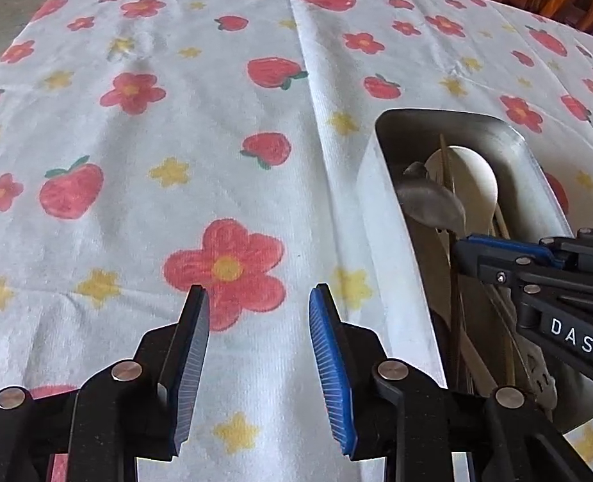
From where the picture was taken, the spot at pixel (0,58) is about 30.8 cm away.
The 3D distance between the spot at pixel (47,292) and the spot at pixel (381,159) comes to 20.7 cm.
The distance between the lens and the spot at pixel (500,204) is 27.4 cm.
